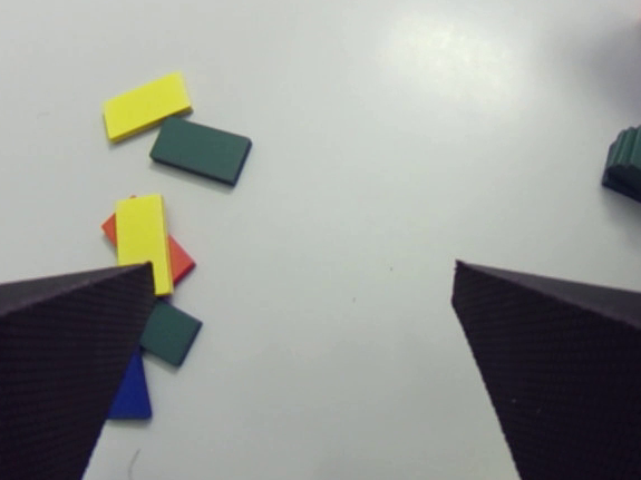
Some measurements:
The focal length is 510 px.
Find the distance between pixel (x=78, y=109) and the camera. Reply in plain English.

The distance between the lens and pixel (x=78, y=109) is 22.6 cm.

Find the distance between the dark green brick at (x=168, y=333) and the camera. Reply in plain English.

The distance between the lens and the dark green brick at (x=168, y=333) is 19.3 cm.

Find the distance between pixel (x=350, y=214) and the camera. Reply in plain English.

The distance between the lens and pixel (x=350, y=214) is 20.5 cm.

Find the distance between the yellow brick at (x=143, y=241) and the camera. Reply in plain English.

The distance between the lens and the yellow brick at (x=143, y=241) is 19.6 cm.

